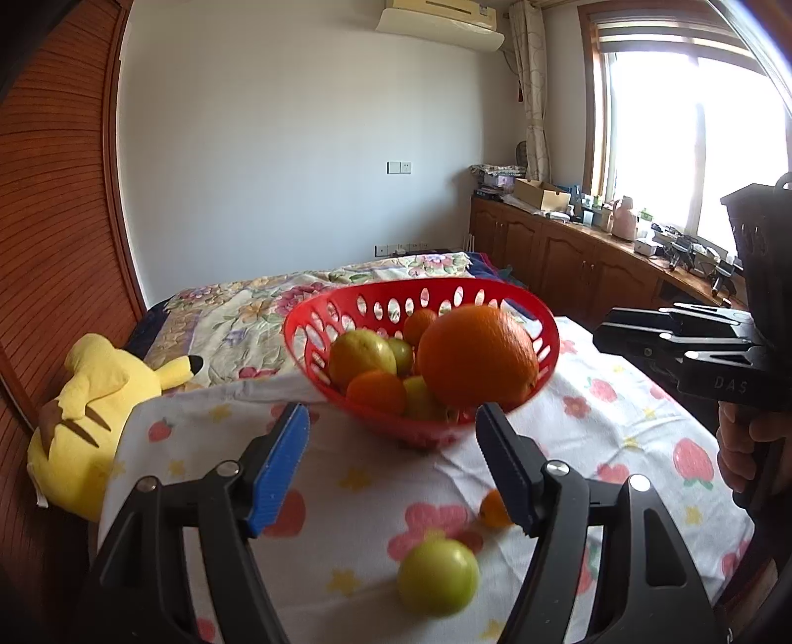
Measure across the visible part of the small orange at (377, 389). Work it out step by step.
Real span ≈ 4.4 cm
Edges: (350, 381), (406, 399)
Span in pixels = sqrt((406 - 350)^2 + (399 - 381)^2) = 59 px
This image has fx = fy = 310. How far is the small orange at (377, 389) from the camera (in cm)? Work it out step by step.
Distance from the camera = focal length * real span / span in pixels = 310 * 4.4 / 59 = 23.1 cm
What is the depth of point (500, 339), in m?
0.184
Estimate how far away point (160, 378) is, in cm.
52.1
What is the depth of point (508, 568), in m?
0.156
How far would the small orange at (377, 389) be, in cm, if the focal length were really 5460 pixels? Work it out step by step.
Distance from the camera = focal length * real span / span in pixels = 5460 * 4.4 / 59 = 407.2 cm
